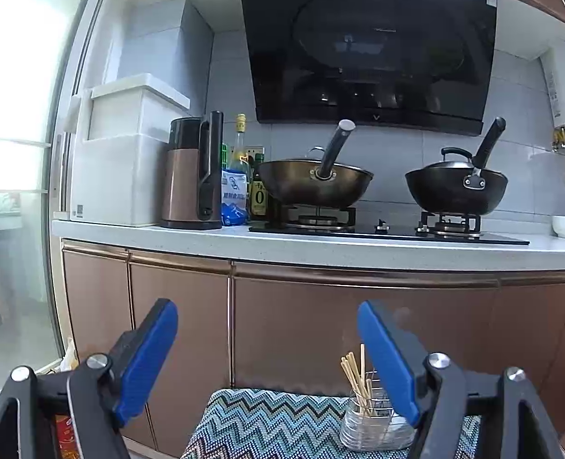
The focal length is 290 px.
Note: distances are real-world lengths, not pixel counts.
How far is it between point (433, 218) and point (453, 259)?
36.0cm

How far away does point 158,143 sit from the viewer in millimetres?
644

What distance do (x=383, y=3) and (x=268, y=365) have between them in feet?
3.426

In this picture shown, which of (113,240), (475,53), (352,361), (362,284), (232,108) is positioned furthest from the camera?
(232,108)

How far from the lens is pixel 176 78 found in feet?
2.826

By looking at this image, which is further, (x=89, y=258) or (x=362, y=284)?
(x=89, y=258)

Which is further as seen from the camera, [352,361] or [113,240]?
[113,240]

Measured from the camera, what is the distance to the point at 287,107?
100.5cm

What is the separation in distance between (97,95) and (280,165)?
53.0 centimetres

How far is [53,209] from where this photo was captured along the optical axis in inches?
30.10

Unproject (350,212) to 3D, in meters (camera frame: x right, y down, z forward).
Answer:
(0.197, -0.047, 0.825)

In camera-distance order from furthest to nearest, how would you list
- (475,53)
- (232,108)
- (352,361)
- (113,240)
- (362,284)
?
(232,108) > (475,53) > (113,240) > (362,284) > (352,361)

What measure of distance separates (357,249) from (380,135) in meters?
0.694

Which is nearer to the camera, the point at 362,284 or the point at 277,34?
the point at 362,284

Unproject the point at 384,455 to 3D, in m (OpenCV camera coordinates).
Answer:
(0.176, 0.380, 0.362)

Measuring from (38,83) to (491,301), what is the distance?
4.676 feet

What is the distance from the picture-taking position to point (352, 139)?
1.055m

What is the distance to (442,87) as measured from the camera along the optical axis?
0.833 m

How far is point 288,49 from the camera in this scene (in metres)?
0.831

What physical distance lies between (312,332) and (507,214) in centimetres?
101.7

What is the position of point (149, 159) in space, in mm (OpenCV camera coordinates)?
(-310, -162, 620)

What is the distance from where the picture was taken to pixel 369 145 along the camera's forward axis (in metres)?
1.045

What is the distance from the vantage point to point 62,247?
0.650 meters
